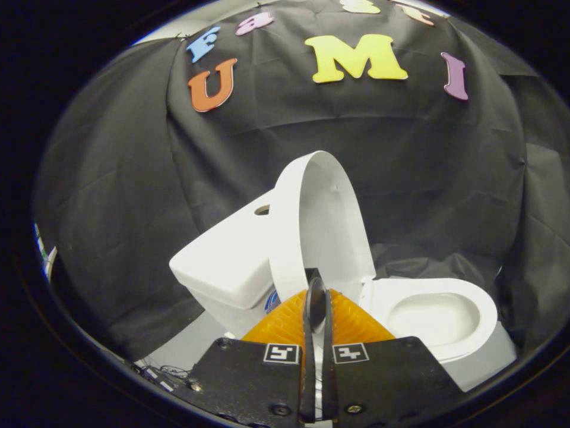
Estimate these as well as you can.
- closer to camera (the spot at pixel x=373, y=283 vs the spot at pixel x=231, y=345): The spot at pixel x=231, y=345.
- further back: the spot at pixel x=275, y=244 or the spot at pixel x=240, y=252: The spot at pixel x=240, y=252.
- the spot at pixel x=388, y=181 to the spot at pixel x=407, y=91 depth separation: 265 mm.
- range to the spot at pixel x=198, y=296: 186 mm.
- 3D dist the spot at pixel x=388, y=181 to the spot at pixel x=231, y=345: 877 mm.
